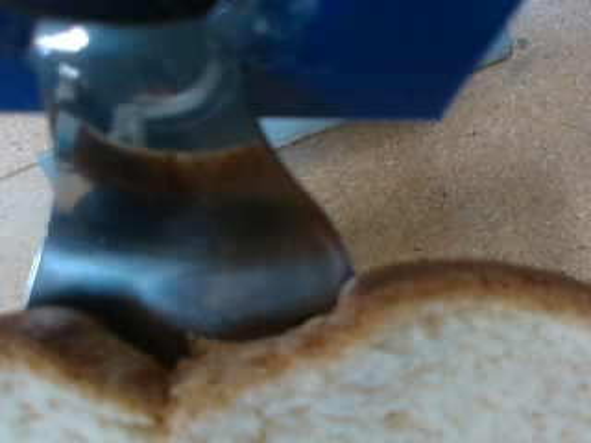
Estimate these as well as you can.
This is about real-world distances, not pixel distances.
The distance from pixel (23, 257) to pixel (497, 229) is 194 mm.
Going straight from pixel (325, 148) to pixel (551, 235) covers 93 mm.
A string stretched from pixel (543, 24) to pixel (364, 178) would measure 85 mm.
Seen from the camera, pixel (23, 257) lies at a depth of 239 mm.
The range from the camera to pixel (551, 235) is 220 mm.
